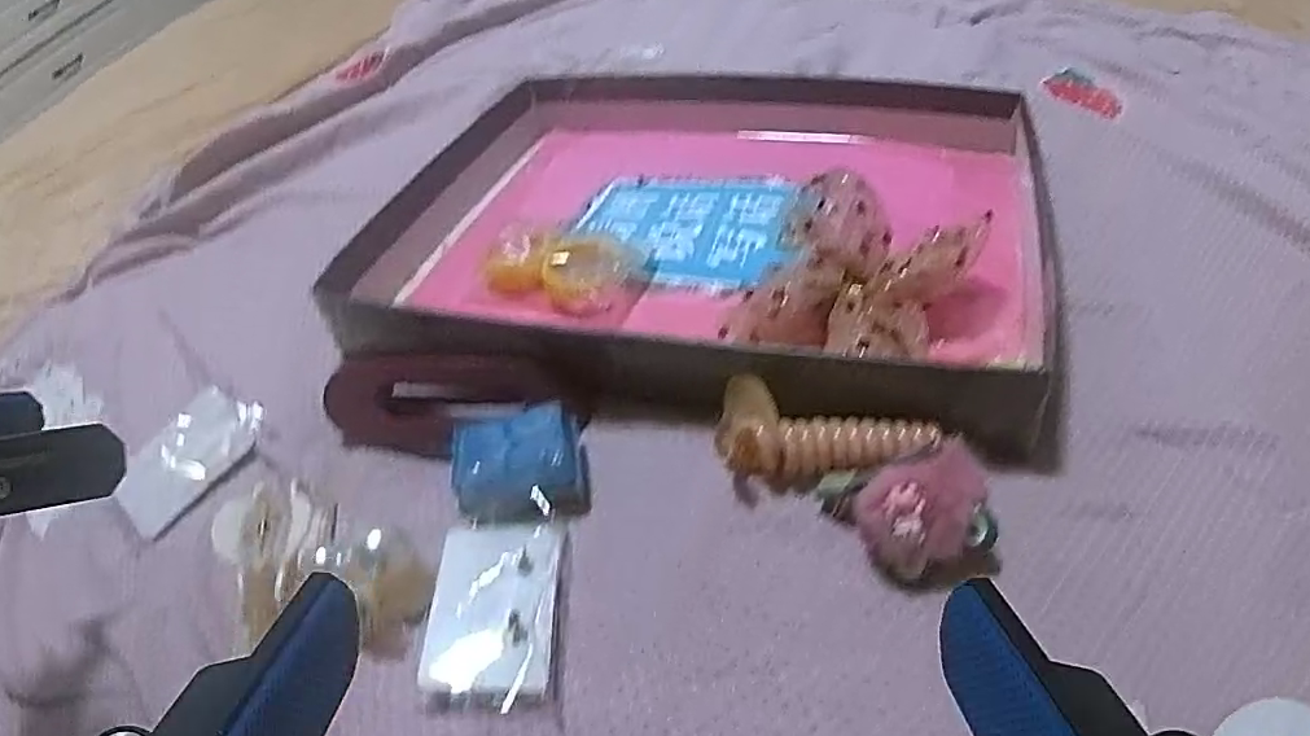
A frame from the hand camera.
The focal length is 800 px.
From the camera's viewpoint, on which side of the dotted scrunchie is the blue cube at 521,464 not located: right or left? Right.
As the camera sees it, on which side, left or right, is the maroon hair clip at 424,399 free to be touched without a sideways swipe also catching the pink clip at 916,522? Left.
